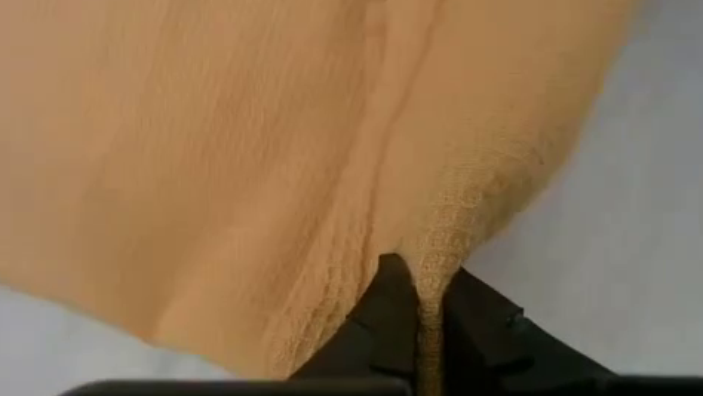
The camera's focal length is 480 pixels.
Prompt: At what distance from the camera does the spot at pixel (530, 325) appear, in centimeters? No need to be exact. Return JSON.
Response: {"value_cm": 7}

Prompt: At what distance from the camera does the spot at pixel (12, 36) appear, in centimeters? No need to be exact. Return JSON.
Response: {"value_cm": 17}

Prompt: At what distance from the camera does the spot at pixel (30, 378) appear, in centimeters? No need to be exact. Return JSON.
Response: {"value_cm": 17}

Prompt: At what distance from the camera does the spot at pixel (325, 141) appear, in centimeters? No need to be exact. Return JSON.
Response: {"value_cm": 15}

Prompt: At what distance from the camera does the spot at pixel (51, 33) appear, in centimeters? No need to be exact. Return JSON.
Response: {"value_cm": 17}

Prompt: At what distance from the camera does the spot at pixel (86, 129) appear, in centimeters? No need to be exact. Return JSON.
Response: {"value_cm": 17}

